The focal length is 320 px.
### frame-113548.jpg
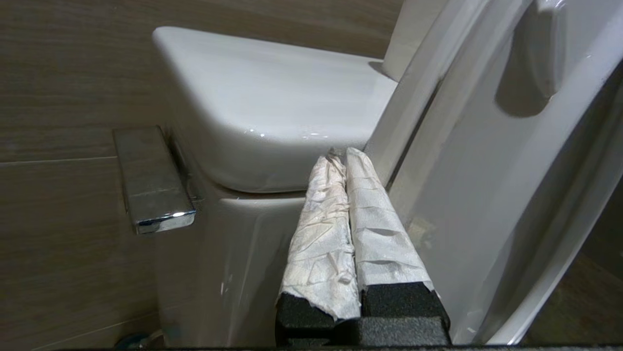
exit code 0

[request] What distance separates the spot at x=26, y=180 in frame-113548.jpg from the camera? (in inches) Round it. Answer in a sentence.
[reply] Measured from the camera, the spot at x=26, y=180 in frame-113548.jpg is 13 inches away.
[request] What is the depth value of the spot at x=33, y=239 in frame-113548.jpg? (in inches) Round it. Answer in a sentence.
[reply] The camera is separated from the spot at x=33, y=239 in frame-113548.jpg by 14 inches.
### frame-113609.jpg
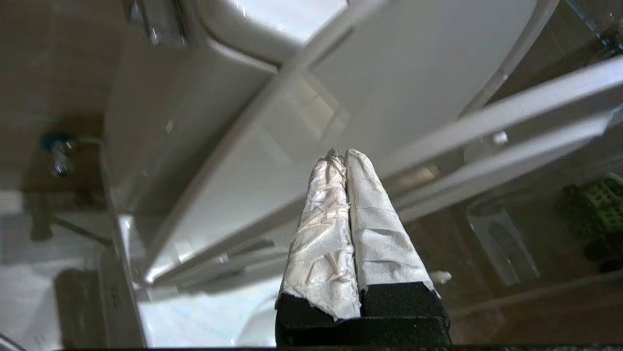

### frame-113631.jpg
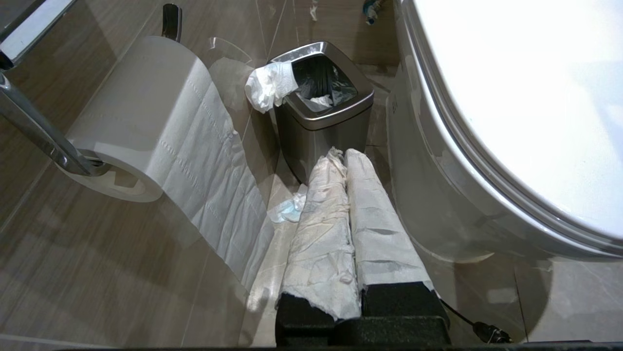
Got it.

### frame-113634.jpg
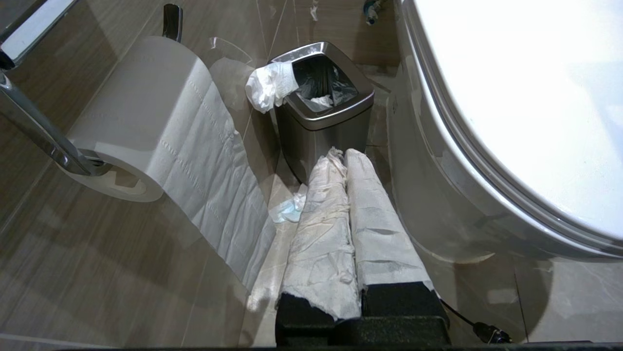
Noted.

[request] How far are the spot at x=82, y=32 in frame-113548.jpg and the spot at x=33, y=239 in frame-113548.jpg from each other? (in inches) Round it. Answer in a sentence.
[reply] distance from the spot at x=82, y=32 in frame-113548.jpg to the spot at x=33, y=239 in frame-113548.jpg is roughly 9 inches
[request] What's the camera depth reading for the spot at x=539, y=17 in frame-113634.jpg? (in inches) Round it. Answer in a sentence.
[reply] Looking through the camera, the spot at x=539, y=17 in frame-113634.jpg is about 19 inches away.
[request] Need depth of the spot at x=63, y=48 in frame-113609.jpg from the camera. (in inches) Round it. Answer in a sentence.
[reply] The spot at x=63, y=48 in frame-113609.jpg is at a depth of 17 inches.
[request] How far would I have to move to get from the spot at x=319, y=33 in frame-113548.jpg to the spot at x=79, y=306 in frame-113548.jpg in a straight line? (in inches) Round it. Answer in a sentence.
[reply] The spot at x=319, y=33 in frame-113548.jpg and the spot at x=79, y=306 in frame-113548.jpg sit about 20 inches from each other.
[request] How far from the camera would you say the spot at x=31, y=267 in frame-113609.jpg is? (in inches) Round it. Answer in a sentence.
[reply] The distance from the camera to the spot at x=31, y=267 in frame-113609.jpg comes out to 25 inches.
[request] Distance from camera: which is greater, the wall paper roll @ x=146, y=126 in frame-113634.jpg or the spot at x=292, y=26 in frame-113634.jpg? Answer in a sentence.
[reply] Of the two, the wall paper roll @ x=146, y=126 in frame-113634.jpg and the spot at x=292, y=26 in frame-113634.jpg, the farther is the spot at x=292, y=26 in frame-113634.jpg.
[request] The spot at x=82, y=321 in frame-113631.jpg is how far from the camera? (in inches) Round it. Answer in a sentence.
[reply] The depth of the spot at x=82, y=321 in frame-113631.jpg is 10 inches.
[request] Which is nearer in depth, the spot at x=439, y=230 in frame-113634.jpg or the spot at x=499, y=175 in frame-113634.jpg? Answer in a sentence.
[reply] Looking at the spot at x=439, y=230 in frame-113634.jpg and the spot at x=499, y=175 in frame-113634.jpg, the camera sits closer to the spot at x=499, y=175 in frame-113634.jpg.
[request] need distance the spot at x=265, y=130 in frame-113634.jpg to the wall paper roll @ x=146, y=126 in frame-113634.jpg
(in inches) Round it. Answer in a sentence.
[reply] The straight-line distance between the spot at x=265, y=130 in frame-113634.jpg and the wall paper roll @ x=146, y=126 in frame-113634.jpg is 23 inches.
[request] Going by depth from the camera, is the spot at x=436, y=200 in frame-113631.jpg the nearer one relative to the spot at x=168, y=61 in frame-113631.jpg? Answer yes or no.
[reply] no
